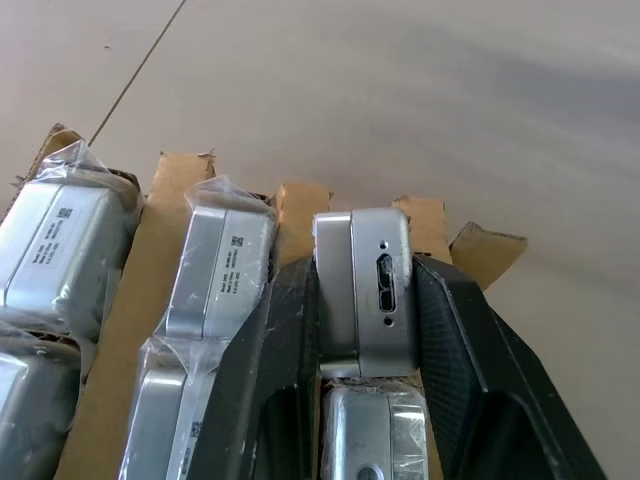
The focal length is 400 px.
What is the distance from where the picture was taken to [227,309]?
0.308 ft

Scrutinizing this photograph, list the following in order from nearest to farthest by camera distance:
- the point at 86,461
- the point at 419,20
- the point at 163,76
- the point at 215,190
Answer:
the point at 86,461 → the point at 215,190 → the point at 163,76 → the point at 419,20

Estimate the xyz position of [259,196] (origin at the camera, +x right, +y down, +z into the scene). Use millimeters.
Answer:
(-18, -14, 120)

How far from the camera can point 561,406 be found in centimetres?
6.0

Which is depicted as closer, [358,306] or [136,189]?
[358,306]

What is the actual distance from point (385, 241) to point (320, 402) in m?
0.040

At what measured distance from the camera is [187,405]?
0.278ft

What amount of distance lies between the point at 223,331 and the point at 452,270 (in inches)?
2.11

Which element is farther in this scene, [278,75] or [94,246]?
[278,75]

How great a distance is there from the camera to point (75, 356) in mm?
93

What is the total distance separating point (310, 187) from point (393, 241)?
0.150ft

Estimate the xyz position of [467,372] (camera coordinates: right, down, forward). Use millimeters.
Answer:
(24, 21, 63)

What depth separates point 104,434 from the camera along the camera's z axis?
8.8 centimetres

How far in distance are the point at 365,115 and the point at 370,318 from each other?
0.496ft

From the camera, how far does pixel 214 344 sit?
9.2 centimetres

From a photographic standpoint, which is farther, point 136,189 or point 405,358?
point 136,189

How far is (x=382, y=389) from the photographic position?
0.283ft

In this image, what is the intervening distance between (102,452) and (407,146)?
18.2 cm

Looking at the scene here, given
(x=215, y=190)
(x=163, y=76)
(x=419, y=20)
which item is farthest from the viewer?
(x=419, y=20)

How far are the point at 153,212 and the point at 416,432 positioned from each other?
0.094 m

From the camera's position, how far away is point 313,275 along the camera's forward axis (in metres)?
0.094

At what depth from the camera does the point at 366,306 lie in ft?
0.290

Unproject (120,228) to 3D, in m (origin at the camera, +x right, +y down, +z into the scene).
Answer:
(-0.056, -0.004, 0.111)
